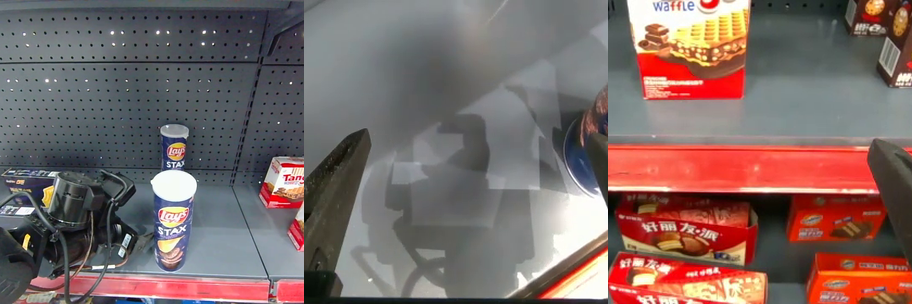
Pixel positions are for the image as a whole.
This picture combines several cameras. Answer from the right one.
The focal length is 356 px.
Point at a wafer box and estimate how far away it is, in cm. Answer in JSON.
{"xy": [693, 28], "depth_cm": 27.2}
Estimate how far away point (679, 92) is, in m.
0.308
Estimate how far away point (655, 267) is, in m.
0.483
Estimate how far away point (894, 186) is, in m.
0.108
